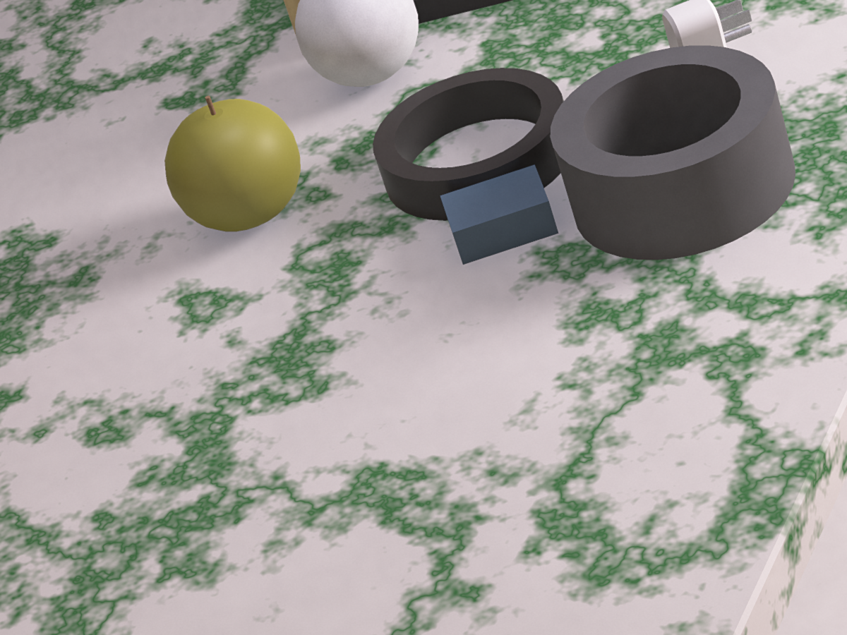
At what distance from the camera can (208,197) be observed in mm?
1516

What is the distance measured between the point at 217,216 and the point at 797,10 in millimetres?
318

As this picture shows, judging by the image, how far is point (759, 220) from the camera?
1430 millimetres

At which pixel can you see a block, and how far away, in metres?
(499, 214), 1.463 metres

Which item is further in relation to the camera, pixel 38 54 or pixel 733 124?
pixel 38 54

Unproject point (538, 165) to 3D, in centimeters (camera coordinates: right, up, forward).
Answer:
(5.6, 7.4, 150.0)

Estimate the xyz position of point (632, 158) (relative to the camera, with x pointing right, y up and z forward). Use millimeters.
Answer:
(96, 74, 1418)

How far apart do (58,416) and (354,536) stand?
0.669 feet

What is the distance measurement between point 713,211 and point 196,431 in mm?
260

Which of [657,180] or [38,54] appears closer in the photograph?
[657,180]

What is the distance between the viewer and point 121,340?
1501 mm

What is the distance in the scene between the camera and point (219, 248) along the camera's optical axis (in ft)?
5.07

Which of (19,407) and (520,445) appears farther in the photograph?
(19,407)

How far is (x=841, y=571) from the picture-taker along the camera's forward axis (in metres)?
2.40

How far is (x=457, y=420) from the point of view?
137.5 centimetres

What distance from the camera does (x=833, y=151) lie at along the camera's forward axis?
146.4 centimetres

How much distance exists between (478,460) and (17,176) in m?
0.42

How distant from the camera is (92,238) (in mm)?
1586
